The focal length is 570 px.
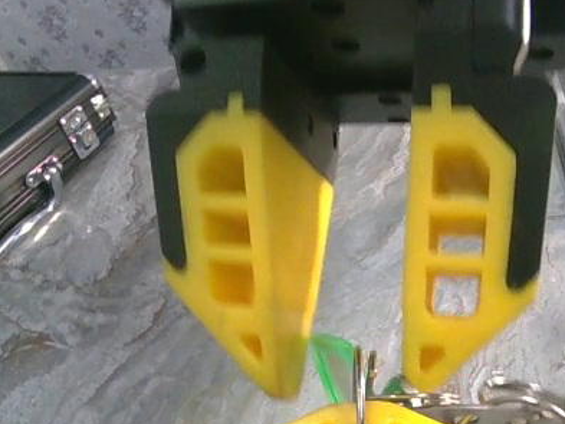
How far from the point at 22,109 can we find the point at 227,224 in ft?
1.40

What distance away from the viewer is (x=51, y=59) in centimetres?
82.5

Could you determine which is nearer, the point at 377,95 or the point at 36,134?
the point at 377,95

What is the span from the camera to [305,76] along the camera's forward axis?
14.1 cm

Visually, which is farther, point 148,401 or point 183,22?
point 148,401

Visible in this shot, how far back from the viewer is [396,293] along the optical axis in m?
0.35

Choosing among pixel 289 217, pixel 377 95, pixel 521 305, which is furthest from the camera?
pixel 377 95

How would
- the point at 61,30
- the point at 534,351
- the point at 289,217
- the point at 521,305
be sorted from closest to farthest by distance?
the point at 521,305
the point at 289,217
the point at 534,351
the point at 61,30

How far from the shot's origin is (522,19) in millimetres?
97

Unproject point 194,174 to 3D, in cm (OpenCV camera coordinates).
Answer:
(-1.8, -0.8, 11.8)

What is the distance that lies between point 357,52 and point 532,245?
0.188ft

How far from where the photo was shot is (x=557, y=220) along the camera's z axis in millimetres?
363

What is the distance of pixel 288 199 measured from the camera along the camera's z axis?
126 mm

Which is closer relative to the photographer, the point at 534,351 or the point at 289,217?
the point at 289,217

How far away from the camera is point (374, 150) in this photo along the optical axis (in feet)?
1.54

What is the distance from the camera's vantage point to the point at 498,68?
0.318ft

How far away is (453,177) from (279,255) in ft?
0.13

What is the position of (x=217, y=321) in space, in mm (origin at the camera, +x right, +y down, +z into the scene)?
(-13, 23, 122)

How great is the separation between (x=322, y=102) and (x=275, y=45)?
31 millimetres

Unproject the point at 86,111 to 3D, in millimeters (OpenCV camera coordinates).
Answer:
(-170, -88, 518)

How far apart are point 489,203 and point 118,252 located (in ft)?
1.22

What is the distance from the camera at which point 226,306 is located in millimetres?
121

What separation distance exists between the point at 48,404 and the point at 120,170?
0.775 feet
